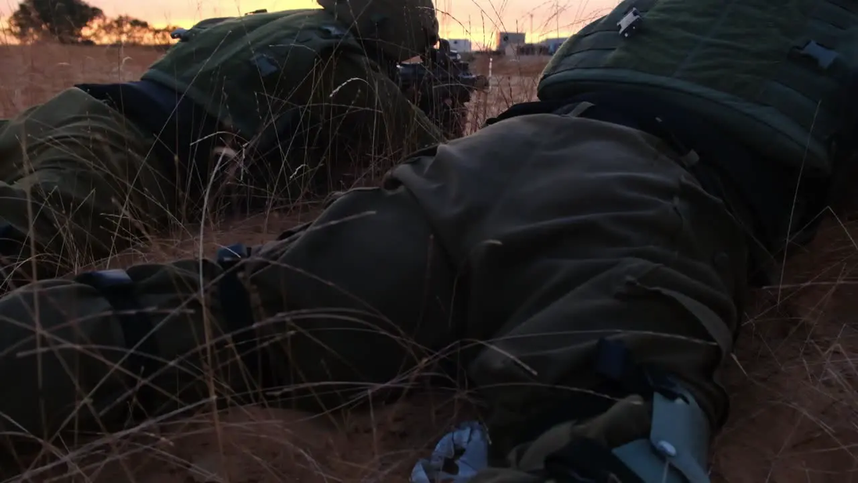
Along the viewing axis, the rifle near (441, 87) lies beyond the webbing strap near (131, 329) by 1.02 meters.
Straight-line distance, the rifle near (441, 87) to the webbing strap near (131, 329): 1.16 meters.
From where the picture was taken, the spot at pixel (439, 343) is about 1.35 meters away.
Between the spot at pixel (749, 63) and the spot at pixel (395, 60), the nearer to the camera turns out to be the spot at pixel (749, 63).
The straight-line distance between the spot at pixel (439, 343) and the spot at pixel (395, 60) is 1.07 meters.
